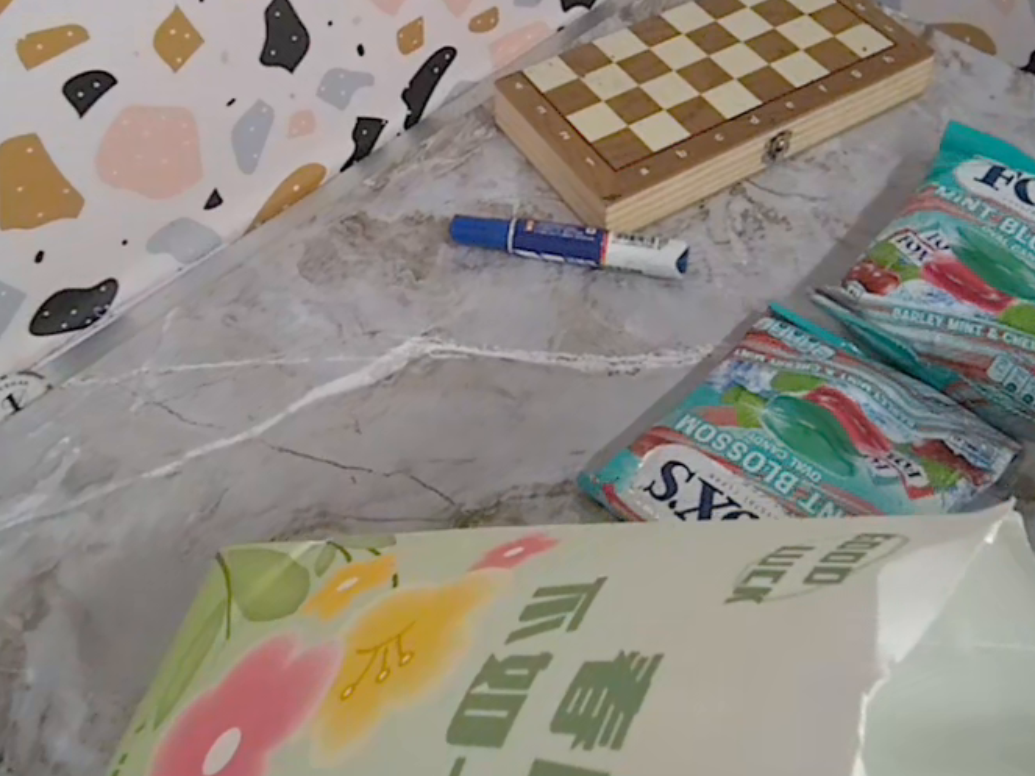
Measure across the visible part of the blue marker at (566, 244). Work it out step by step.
Real size ≈ 12.9 cm
Edges: (450, 228), (687, 261)
Apparent size = √((687 - 450)² + (261 - 228)²) = 239 px
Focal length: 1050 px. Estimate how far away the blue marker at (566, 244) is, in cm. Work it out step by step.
Distance = focal length × real size / apparent size = 1050 × 12.9 / 239 = 56.7 cm
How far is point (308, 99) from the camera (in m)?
0.60
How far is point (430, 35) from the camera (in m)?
0.65
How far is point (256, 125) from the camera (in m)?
0.59
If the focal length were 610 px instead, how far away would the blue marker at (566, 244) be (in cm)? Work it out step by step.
Distance = focal length × real size / apparent size = 610 × 12.9 / 239 = 32.9 cm
